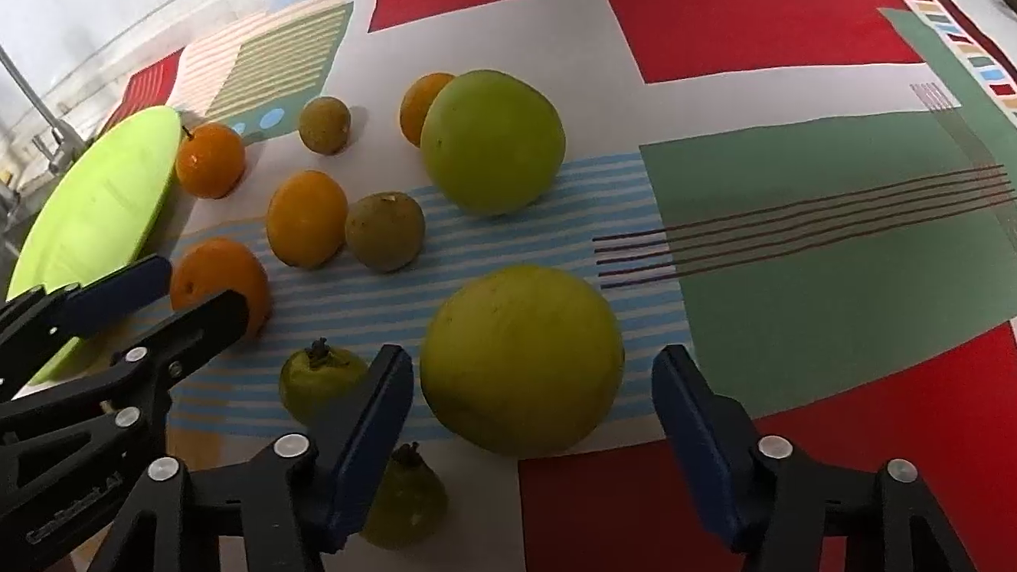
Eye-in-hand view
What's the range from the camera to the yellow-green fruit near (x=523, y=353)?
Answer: 97 mm
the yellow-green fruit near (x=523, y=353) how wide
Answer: 46 mm
